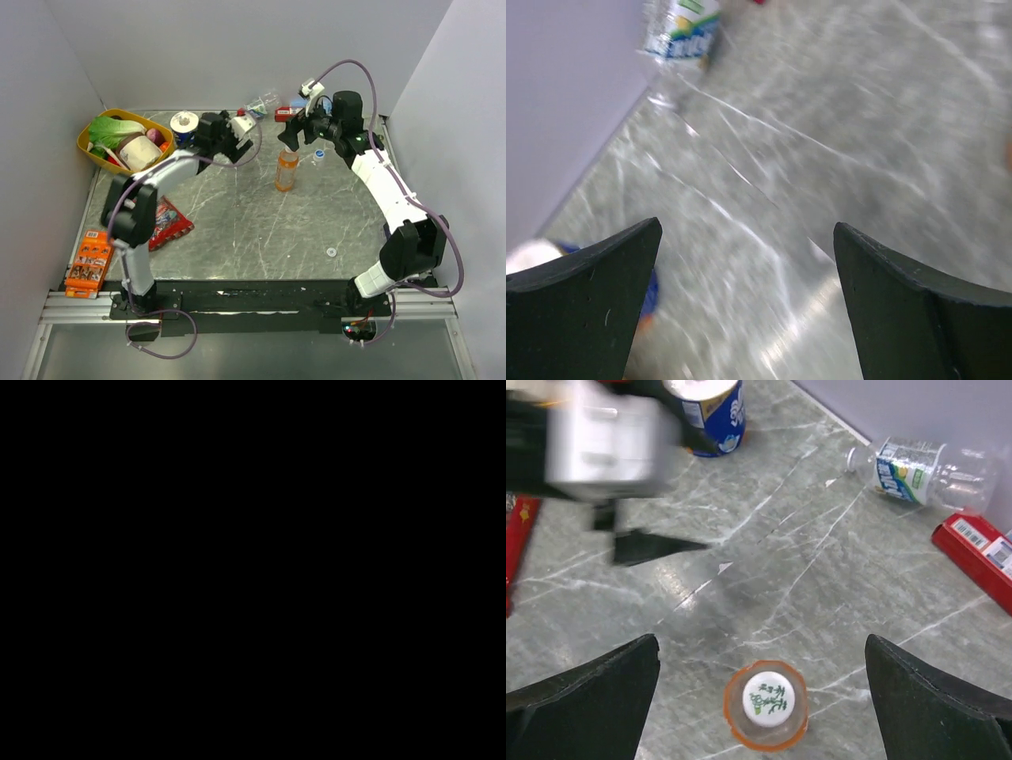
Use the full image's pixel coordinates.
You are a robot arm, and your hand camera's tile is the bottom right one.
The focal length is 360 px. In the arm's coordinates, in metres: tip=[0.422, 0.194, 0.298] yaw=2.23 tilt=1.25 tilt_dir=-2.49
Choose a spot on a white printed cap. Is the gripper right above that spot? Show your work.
White printed cap: pixel (768, 698)
Spot straight below the gripper: (764, 670)
Gap right in the picture ≈ 0.003 m
Gap up in the picture ≈ -0.016 m
Picture right, in the arm's axes = (cos(yaw), sin(yaw)) = (cos(2.23), sin(2.23)) = (-0.612, 0.790)
Picture up, in the arm's axes = (-sin(yaw), cos(yaw)) = (-0.790, -0.612)
Move = gap right · picture right + gap up · picture up = 0.003 · (-0.612, 0.790) + (-0.016) · (-0.790, -0.612) = (0.011, 0.012) m
Target = tip + move = (0.422, 0.194) + (0.011, 0.012) = (0.433, 0.206) m
Distance to move = √(0.011² + 0.012²) = 0.016 m
Lined up (within 0.02 m)? 0.016 < 0.02, so yes
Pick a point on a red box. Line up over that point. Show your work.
Red box: pixel (1001, 573)
Spot straight below the gripper: (764, 670)
Gap right in the picture ≈ 0.276 m
Gap up in the picture ≈ 0.145 m
Picture right, in the arm's axes = (cos(yaw), sin(yaw)) = (cos(2.23), sin(2.23)) = (-0.612, 0.790)
Picture up, in the arm's axes = (-sin(yaw), cos(yaw)) = (-0.790, -0.612)
Move = gap right · picture right + gap up · picture up = 0.276 · (-0.612, 0.790) + 0.145 · (-0.790, -0.612) = (-0.283, 0.129) m
Target = tip + move = (0.422, 0.194) + (-0.283, 0.129) = (0.139, 0.323) m
Distance to move = √((-0.283)² + 0.129²) = 0.311 m
Lined up before the move (within 0.02 m)? 0.311 ≥ 0.02, so no
